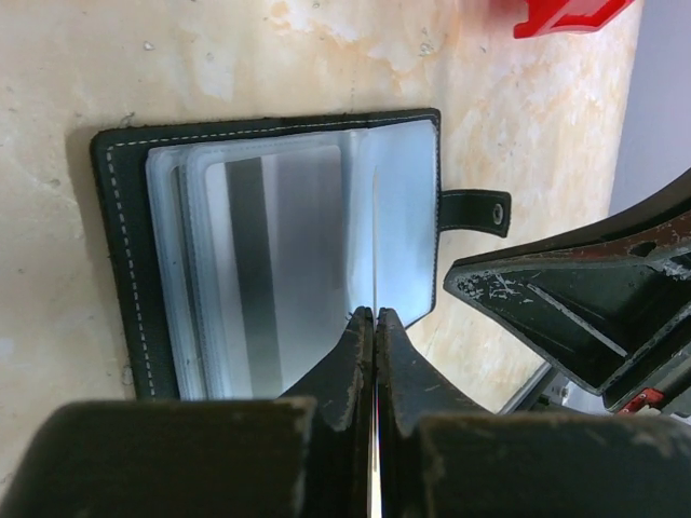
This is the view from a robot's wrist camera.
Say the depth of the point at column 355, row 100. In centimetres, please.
17.8 centimetres.

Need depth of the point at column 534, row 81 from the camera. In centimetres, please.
30.6 centimetres.

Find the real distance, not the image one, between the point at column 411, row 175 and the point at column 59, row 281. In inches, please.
5.4 inches.

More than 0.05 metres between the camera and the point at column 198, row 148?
Yes.

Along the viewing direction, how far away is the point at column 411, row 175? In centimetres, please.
20.1 centimetres.

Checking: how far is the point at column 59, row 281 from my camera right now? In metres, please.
0.114 metres.

